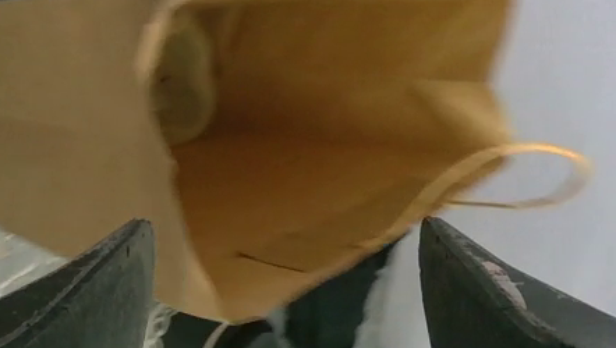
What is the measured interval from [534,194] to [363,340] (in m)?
0.333

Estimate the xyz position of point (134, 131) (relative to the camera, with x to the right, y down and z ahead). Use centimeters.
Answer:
(-6.3, -1.6, 21.7)

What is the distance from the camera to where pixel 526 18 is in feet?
3.039

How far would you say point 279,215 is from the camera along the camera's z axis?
1.087 ft

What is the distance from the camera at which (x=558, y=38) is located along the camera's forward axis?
894 mm

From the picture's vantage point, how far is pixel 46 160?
10.58 inches

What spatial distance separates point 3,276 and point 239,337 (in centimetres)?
19.4

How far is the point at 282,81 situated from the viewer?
0.488 meters

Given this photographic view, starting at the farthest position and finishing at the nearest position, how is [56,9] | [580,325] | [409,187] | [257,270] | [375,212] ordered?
[409,187]
[375,212]
[257,270]
[56,9]
[580,325]

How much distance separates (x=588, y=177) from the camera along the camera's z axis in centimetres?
84.4

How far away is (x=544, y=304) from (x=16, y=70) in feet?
0.824

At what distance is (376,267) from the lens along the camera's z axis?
0.828 metres

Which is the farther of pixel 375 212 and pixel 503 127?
pixel 503 127

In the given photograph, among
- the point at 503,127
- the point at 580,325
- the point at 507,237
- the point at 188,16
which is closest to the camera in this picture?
the point at 580,325

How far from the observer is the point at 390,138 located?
0.435m

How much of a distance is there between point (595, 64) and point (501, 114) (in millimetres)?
565

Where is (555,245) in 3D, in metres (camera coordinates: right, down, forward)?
(0.347, 0.100, 0.857)

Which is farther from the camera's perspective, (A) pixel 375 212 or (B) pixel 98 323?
(A) pixel 375 212

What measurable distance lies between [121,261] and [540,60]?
2.944ft

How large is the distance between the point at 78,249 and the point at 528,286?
213 mm

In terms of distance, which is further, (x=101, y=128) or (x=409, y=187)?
(x=409, y=187)

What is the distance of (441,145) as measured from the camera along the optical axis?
409 millimetres

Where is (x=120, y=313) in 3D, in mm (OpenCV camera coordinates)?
(-37, 27, 117)
